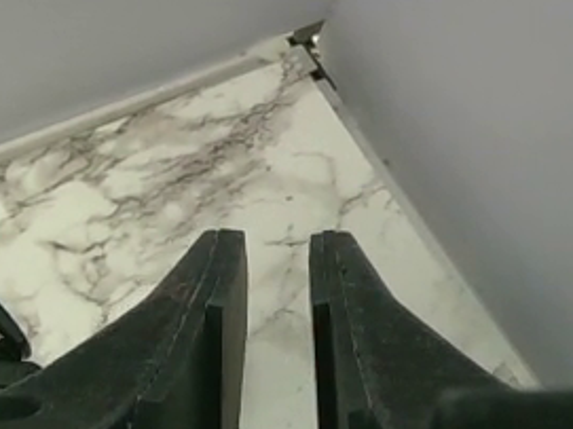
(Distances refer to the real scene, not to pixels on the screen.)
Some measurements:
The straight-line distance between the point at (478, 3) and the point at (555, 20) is 50 mm.
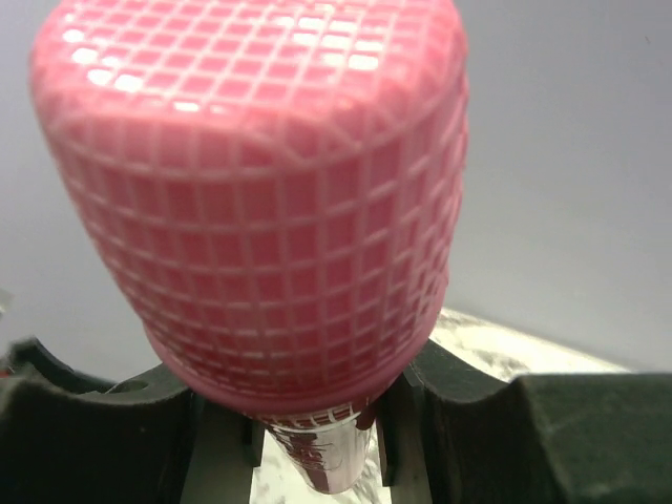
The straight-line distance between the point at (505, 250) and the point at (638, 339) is 243 mm.
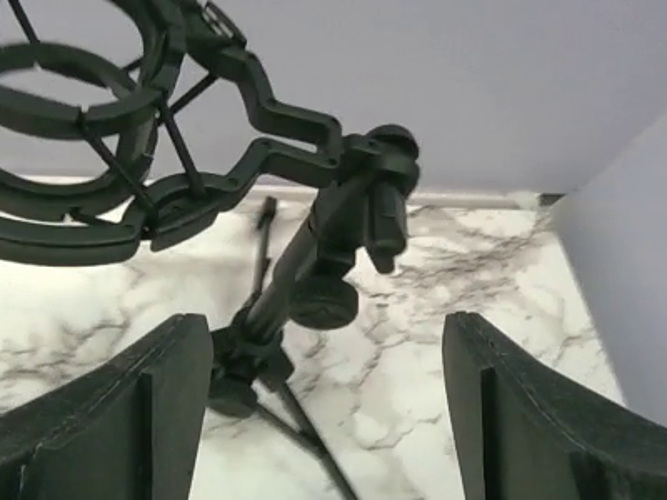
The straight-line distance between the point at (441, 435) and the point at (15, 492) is 321 mm.
